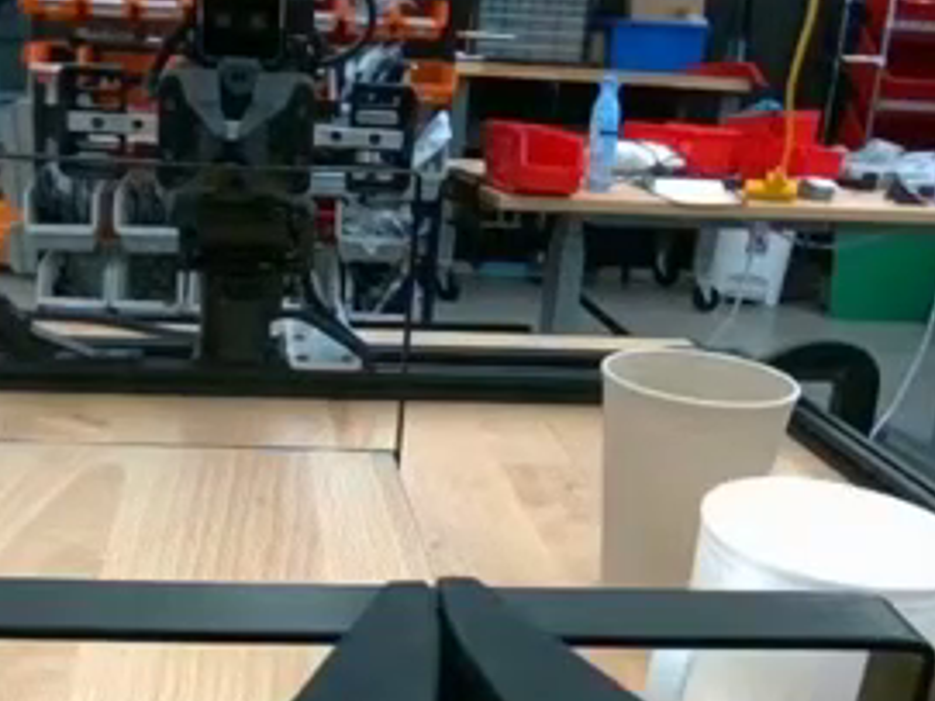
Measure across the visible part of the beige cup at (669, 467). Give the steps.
True size ≈ 6.7 cm
Opposite edges: (605, 467), (771, 467)
Apparent size = 771 - 605 = 166 px
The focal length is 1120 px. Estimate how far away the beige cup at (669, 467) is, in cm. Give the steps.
Distance from the camera = focal length × true size / apparent size = 1120 × 6.7 / 166 = 45.2 cm
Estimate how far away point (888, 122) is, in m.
4.748
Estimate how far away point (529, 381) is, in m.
0.759
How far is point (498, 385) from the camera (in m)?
0.756
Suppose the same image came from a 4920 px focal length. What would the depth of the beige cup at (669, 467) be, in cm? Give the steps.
Distance from the camera = focal length × true size / apparent size = 4920 × 6.7 / 166 = 198.6 cm
